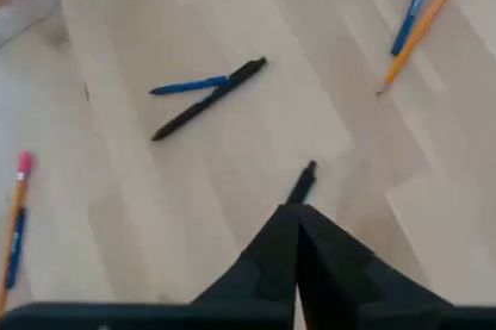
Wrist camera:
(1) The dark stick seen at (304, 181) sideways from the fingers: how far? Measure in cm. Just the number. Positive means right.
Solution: 3.0
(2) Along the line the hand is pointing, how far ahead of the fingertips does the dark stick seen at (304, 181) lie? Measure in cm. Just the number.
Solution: 23.3
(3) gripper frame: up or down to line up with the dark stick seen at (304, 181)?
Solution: down
